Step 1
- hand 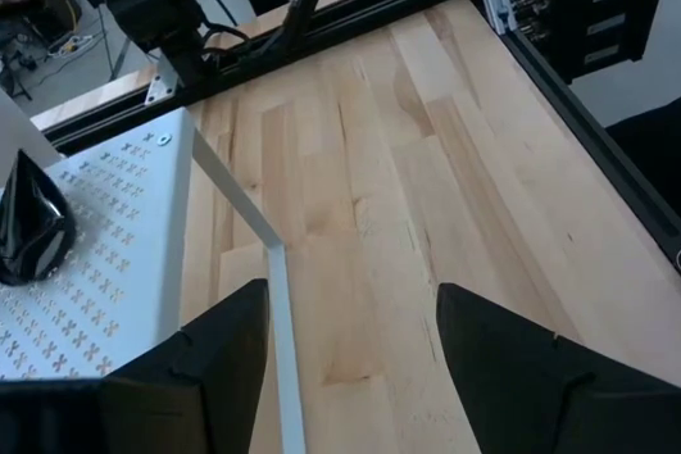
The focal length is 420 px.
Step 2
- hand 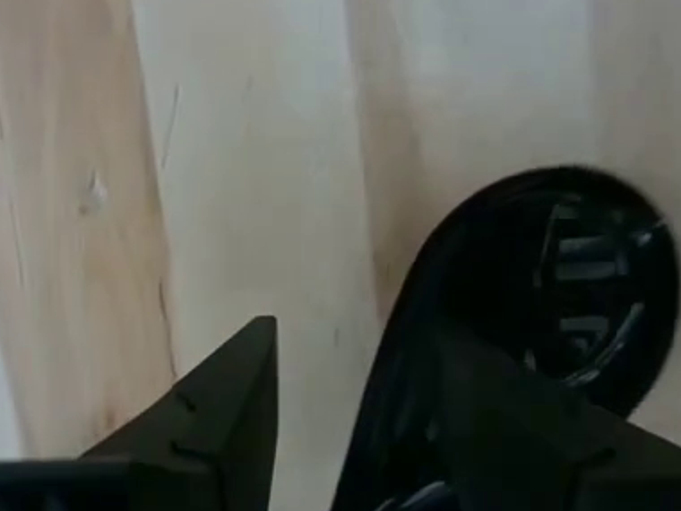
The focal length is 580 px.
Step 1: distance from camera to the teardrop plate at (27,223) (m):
0.21
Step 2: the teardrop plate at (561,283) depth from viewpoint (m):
0.11
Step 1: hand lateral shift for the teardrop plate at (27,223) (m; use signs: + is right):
-0.16
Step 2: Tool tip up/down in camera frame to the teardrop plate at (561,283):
up
